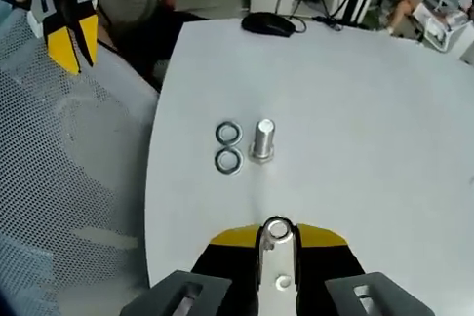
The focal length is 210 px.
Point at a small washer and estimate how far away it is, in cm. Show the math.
Position in the image: (230, 127)
Opposite edges: (216, 133), (241, 133)
Apparent size = 241 − 216 = 25 px
Actual size ≈ 3.4 cm
Distance from the camera = focal length × actual size / apparent size = 210 × 3.4 / 25 = 28.6 cm
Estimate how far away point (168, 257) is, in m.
0.184
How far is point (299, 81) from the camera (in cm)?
33.5
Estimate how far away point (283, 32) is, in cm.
38.5
